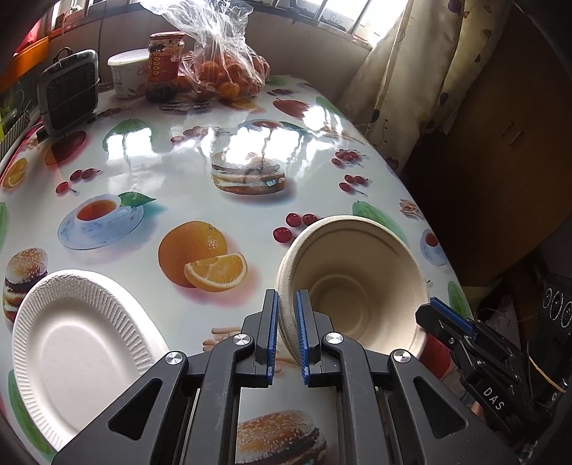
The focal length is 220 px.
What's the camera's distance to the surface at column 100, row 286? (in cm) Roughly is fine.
About 11cm.

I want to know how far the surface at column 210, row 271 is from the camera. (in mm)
About 182mm.

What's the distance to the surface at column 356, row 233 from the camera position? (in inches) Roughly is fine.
About 7in.

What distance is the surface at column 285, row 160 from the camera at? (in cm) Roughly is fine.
About 29cm.

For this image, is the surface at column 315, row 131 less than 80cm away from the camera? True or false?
True.

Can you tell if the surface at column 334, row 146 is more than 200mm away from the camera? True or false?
True.

